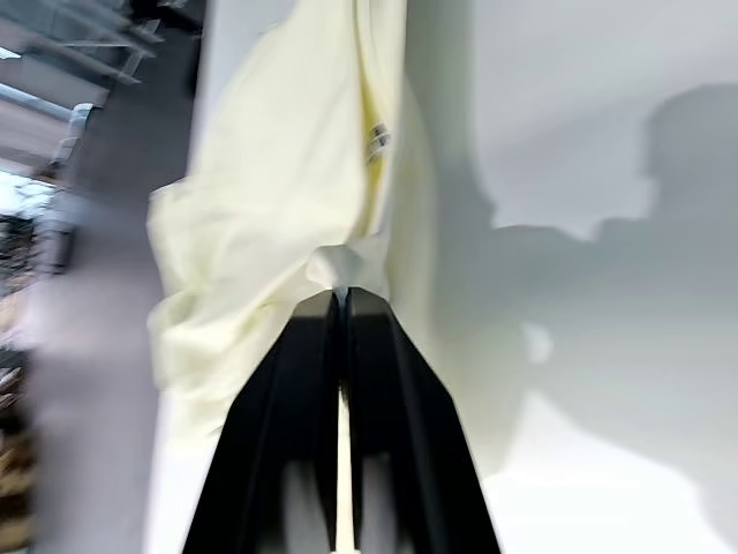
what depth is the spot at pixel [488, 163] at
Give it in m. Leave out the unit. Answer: 0.171
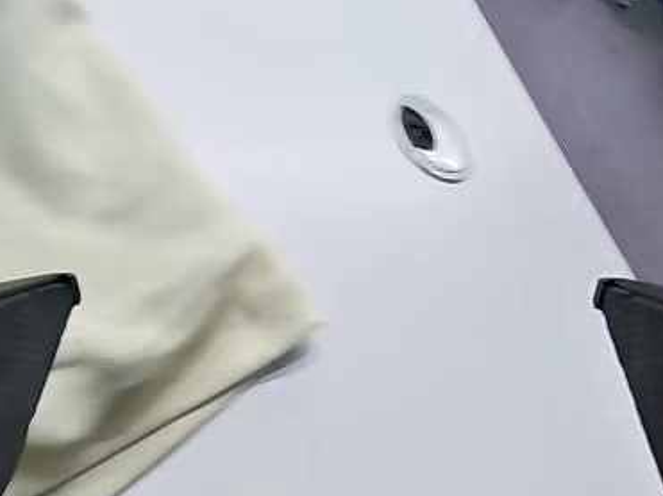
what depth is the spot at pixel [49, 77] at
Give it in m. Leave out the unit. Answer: 0.174
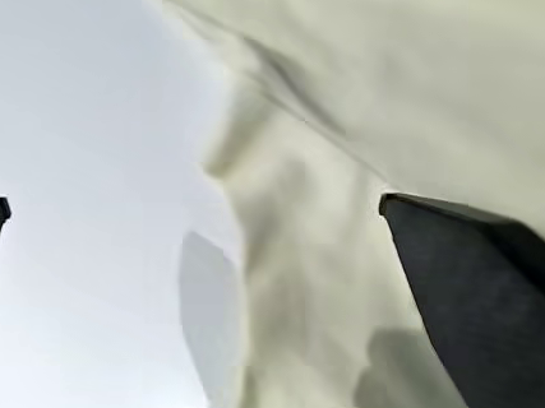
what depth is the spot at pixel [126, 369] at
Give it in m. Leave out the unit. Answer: 0.138
